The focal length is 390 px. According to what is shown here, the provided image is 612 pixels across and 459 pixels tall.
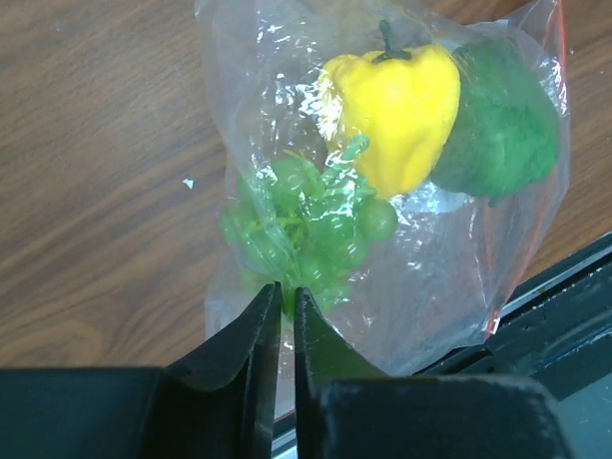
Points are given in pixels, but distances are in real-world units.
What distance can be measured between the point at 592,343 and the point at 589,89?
8.98 inches

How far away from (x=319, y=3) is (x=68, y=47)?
0.161m

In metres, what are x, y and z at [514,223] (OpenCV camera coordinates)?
(0.163, -0.005, 0.301)

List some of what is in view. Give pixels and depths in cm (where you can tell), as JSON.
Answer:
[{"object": "bench", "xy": [83, 137], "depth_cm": 25.8}, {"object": "pepper", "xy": [396, 100], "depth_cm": 19.5}, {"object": "bag", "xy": [273, 75]}]

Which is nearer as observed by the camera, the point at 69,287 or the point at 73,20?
the point at 73,20

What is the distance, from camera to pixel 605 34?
0.902 ft

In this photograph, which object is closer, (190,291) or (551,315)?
(190,291)

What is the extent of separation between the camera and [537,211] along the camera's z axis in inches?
11.93

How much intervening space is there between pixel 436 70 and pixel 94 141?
21.9 centimetres

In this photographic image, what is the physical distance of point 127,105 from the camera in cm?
25.6

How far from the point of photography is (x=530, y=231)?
30.9 centimetres

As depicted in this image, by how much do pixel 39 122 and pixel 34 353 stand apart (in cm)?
17.7

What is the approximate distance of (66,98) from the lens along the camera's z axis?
0.821 feet

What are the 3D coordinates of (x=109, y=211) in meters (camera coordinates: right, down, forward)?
(-0.139, -0.013, 0.275)

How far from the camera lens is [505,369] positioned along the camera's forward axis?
351 mm

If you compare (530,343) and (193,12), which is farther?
(530,343)

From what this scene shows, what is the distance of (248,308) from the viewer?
114 millimetres

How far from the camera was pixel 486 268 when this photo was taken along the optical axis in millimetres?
309
